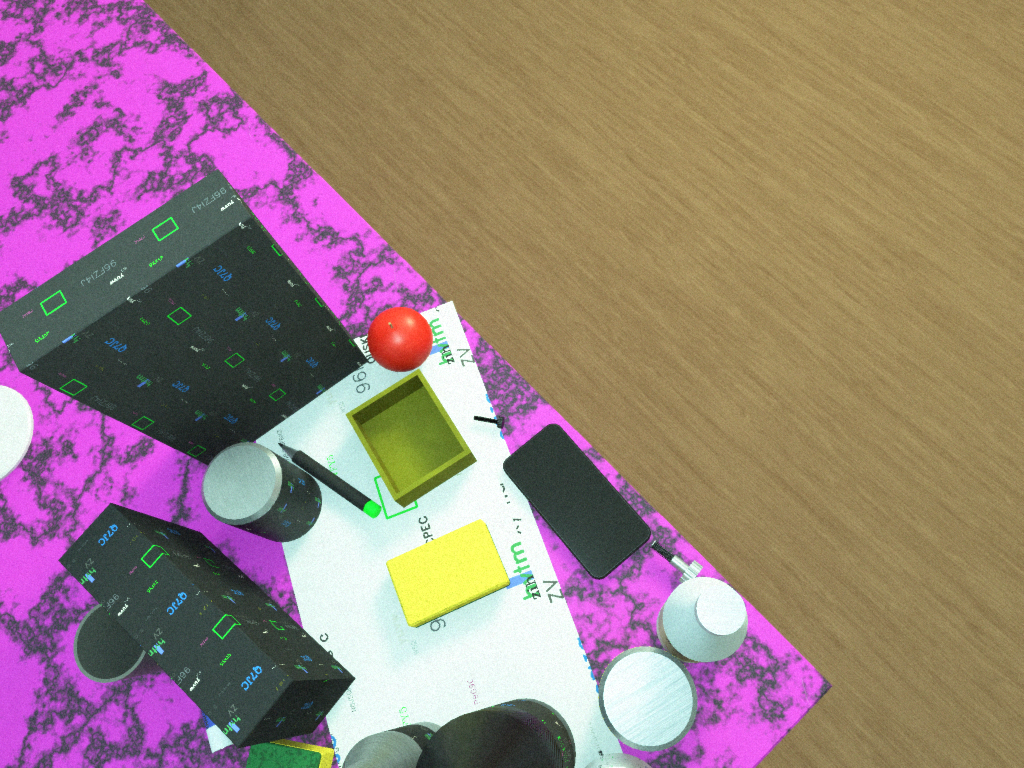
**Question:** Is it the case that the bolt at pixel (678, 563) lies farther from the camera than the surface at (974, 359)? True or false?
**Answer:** False.

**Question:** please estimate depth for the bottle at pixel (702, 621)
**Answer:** ~50.0 cm.

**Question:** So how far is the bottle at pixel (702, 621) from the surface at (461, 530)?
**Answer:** ~29.7 cm.

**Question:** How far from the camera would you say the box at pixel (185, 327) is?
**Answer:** ~62.4 cm.

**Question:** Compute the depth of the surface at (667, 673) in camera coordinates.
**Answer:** ~60.3 cm.

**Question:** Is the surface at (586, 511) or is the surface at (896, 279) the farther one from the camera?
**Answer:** The surface at (896, 279).

